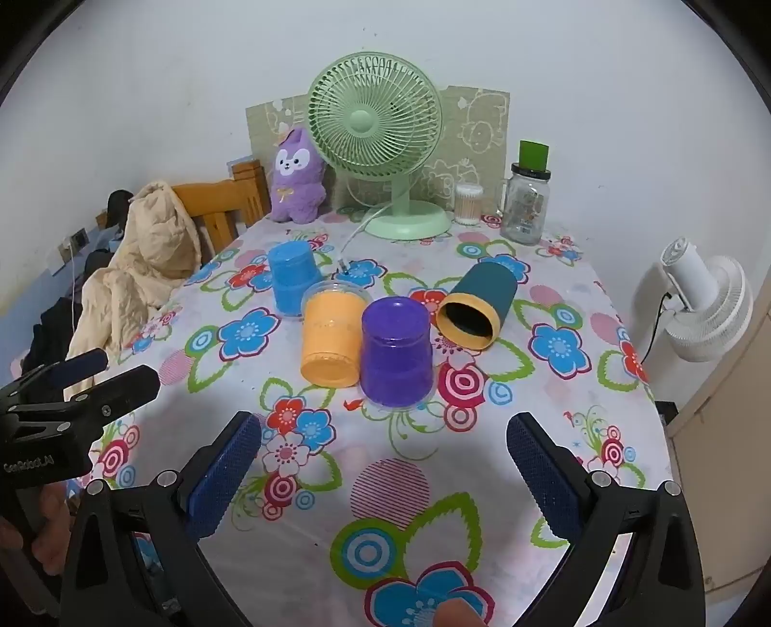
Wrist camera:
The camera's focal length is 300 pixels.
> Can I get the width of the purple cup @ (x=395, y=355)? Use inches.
2.2 inches, roughly.
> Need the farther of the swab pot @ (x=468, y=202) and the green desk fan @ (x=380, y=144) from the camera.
The swab pot sits farther back.
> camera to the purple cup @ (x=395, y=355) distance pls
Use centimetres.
The camera is 22.1 centimetres from the purple cup @ (x=395, y=355).
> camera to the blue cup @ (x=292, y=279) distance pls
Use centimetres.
Looks like 32.5 centimetres.
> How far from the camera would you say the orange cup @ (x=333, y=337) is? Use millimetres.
About 252 millimetres from the camera.
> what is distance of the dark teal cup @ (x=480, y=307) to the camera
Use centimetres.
Roughly 27.3 centimetres.
